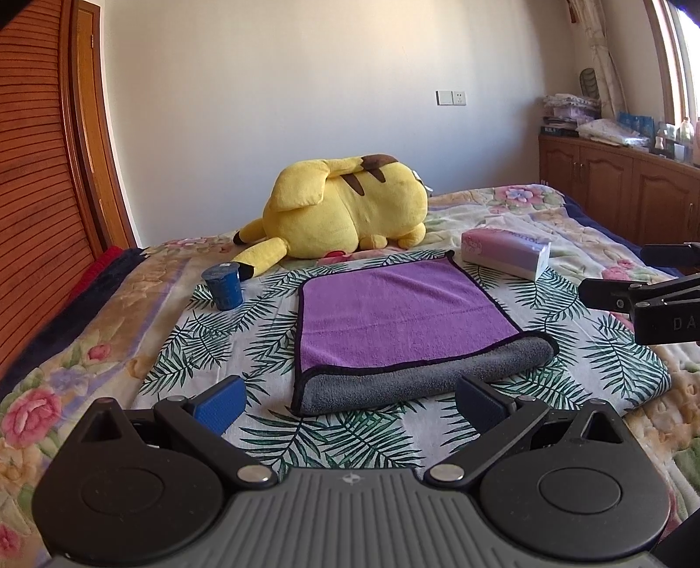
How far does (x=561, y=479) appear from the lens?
0.05 m

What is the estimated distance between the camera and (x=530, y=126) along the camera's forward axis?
1.47 meters

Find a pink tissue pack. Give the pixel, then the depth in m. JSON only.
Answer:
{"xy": [505, 253], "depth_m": 0.496}

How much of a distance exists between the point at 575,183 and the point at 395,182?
4.242 feet

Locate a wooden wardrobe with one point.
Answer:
[39,184]

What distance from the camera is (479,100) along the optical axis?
55.29 inches

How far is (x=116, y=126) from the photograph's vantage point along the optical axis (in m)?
1.23

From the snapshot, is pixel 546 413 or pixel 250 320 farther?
pixel 250 320

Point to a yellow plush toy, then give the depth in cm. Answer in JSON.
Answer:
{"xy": [345, 209], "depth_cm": 67.0}

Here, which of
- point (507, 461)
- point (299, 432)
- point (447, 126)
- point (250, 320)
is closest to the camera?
point (507, 461)

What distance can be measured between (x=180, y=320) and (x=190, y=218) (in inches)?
53.02

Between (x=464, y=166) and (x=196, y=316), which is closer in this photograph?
(x=196, y=316)

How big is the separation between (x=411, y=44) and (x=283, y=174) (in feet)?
4.21

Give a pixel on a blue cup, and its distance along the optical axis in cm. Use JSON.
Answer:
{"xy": [224, 284], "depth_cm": 48.1}

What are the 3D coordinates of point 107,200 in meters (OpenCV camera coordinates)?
(-1.279, -0.534, 1.270)

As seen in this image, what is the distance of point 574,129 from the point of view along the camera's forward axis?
122.2cm

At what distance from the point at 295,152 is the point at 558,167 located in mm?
1415

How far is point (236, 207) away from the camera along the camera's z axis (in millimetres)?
1586

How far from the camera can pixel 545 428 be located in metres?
0.08

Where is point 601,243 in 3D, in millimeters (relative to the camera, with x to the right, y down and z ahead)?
(610, -147, 621)

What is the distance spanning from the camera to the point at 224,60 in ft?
3.90
